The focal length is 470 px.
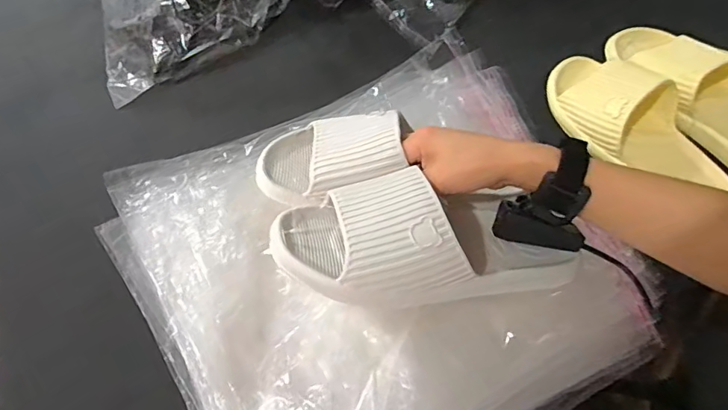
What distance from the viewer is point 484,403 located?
387 mm

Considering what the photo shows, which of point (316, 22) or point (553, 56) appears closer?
point (316, 22)

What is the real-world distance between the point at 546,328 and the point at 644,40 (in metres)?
0.413

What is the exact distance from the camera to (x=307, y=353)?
0.399 meters

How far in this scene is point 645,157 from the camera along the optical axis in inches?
20.43

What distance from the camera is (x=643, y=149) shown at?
1.706ft

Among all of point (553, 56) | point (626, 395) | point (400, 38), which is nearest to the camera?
point (400, 38)

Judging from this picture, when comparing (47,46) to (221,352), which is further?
(47,46)

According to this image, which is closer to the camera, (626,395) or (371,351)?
(371,351)

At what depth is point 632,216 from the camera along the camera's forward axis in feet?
1.184

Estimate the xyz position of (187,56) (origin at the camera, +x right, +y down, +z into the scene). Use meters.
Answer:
(-0.203, -0.171, 0.546)

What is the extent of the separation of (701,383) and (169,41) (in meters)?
0.900

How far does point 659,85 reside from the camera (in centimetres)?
49.9

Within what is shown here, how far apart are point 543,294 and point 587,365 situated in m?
0.075

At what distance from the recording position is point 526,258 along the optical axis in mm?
403

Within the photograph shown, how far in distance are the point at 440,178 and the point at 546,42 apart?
43.4cm

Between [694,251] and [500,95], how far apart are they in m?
0.248

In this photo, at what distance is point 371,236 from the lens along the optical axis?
1.121 ft

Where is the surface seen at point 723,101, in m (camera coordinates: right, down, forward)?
(0.426, -0.123, 0.564)

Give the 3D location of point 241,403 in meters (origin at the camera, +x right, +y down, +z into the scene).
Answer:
(-0.097, 0.157, 0.372)

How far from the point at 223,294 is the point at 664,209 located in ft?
1.159

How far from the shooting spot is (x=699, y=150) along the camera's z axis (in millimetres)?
507

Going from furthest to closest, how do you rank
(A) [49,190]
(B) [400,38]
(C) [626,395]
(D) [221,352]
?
(C) [626,395], (B) [400,38], (A) [49,190], (D) [221,352]
